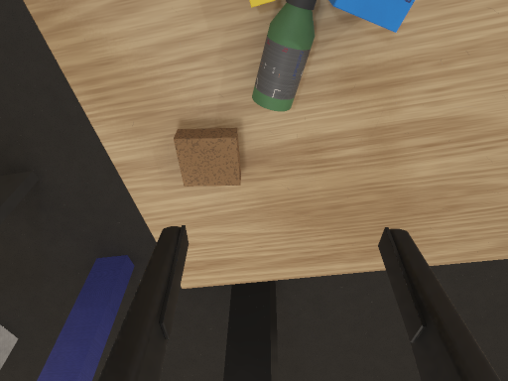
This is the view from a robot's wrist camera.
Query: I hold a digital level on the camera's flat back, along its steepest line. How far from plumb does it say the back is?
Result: 50°
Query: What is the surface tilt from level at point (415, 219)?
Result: 0°
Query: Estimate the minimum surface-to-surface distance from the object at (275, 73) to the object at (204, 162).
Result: 6 cm
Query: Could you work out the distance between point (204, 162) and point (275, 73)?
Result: 16 cm
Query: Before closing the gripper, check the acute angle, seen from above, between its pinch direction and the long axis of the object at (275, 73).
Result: 77°
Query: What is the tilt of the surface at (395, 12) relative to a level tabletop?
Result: 0°
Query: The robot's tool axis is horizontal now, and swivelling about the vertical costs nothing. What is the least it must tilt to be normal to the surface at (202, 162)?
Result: 90°
